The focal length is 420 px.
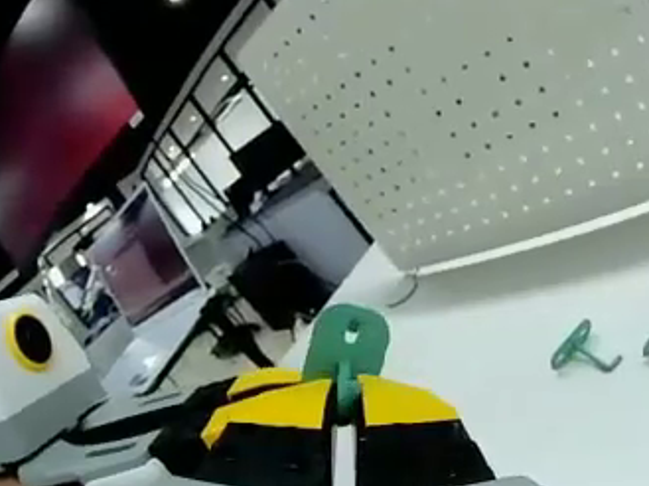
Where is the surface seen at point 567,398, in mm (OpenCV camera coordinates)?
(165, 114, 242)

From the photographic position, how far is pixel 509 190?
388 millimetres

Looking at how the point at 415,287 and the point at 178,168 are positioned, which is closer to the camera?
the point at 415,287

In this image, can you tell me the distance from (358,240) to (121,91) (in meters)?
1.872

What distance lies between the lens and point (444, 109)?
37.2cm

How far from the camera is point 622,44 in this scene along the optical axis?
235mm

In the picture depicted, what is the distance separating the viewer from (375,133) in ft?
1.438

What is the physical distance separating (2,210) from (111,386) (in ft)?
1.534

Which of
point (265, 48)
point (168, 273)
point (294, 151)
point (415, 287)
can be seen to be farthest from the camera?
point (294, 151)

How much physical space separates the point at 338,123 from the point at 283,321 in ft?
8.268

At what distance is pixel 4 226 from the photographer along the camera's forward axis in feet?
2.535

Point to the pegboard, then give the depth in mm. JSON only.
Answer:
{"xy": [594, 32], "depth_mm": 243}

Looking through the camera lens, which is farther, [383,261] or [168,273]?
[168,273]

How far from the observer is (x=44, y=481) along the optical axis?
0.106 meters

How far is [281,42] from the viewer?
0.427m

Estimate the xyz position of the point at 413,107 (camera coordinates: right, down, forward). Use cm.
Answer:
(8.8, -13.3, 39.1)

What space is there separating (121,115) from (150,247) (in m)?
0.292

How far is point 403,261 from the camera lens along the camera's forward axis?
552 mm
